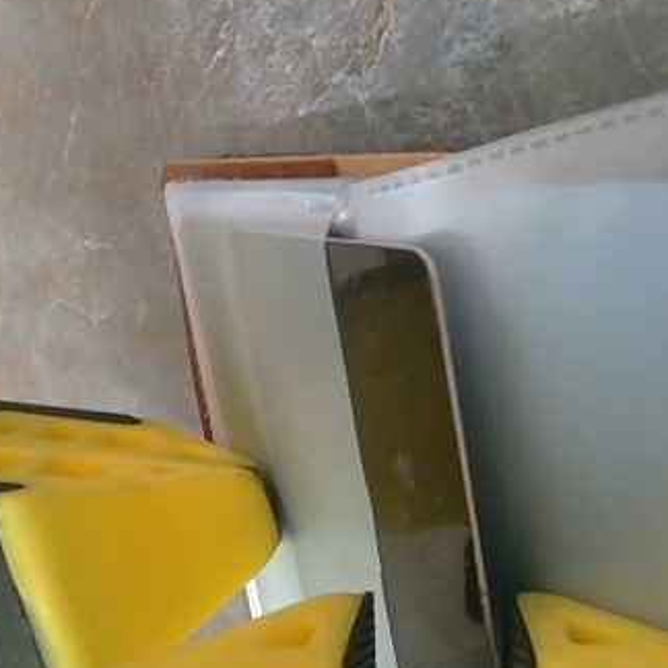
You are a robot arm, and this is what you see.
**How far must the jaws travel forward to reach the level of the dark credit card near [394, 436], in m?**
0.010 m

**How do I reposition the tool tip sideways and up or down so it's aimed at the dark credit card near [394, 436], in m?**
Left by 0.006 m; up by 0.020 m

